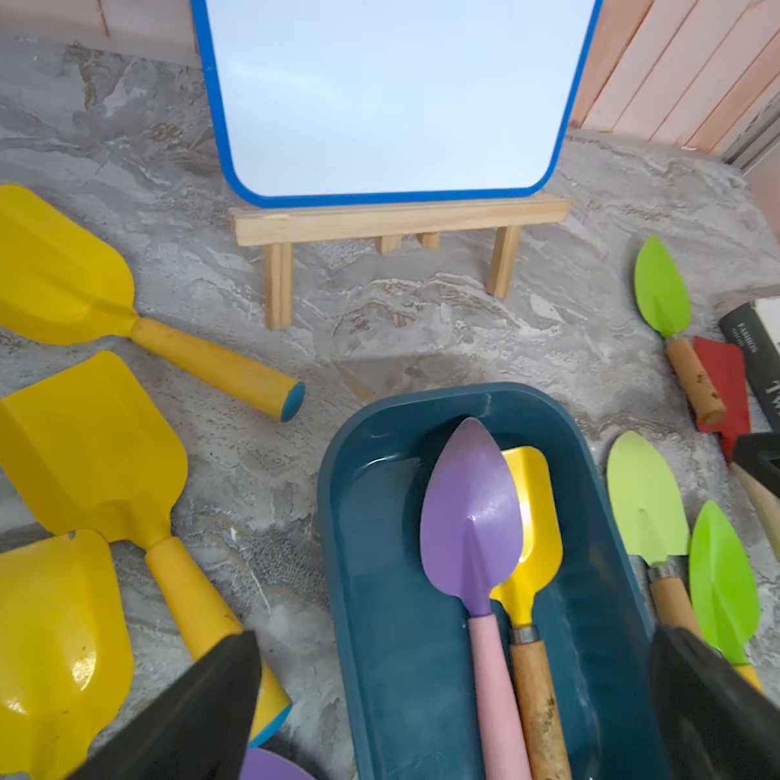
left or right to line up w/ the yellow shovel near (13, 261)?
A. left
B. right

A

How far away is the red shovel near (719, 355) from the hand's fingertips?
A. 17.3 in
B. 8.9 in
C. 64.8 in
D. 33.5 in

A

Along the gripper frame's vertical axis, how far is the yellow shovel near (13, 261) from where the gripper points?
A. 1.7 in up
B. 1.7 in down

A

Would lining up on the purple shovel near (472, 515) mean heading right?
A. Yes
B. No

A

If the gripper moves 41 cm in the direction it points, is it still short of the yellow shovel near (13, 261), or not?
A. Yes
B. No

B

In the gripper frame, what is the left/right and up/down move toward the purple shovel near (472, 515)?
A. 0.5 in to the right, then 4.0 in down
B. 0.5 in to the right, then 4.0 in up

A

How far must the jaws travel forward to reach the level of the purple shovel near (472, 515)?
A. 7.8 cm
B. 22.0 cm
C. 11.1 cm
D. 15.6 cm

D

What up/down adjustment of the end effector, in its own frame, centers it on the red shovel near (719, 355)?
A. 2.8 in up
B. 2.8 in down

B

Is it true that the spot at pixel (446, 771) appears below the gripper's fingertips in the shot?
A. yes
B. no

A

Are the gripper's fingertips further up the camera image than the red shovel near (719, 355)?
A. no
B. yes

A

